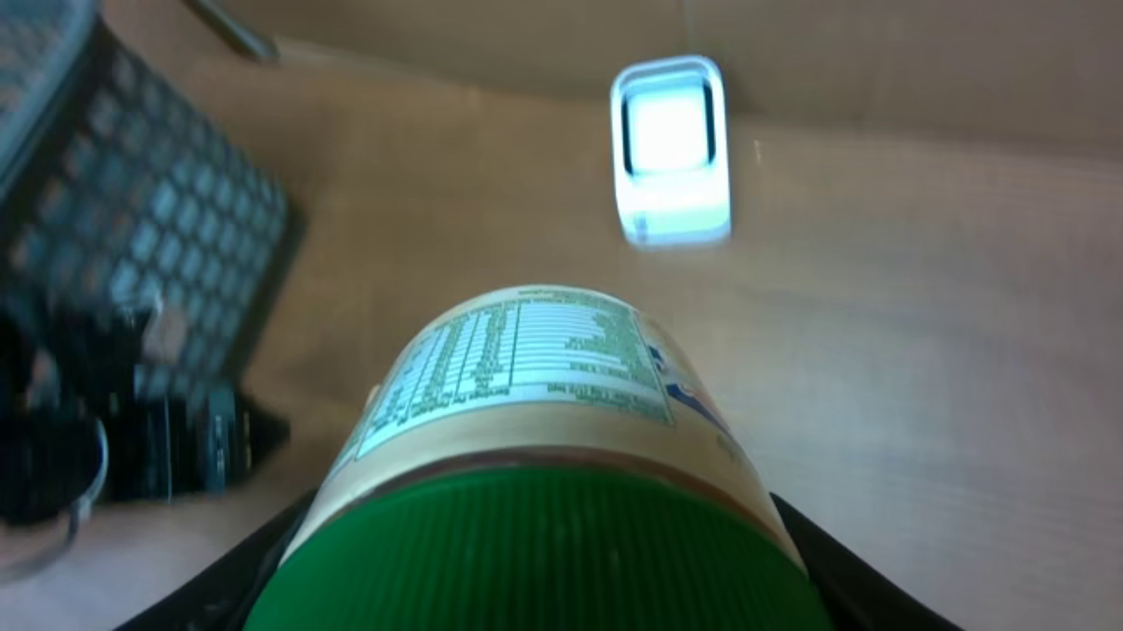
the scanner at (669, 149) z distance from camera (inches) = 17.4
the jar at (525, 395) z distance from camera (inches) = 2.9
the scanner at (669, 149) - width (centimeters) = 8.8
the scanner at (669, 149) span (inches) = 6.0
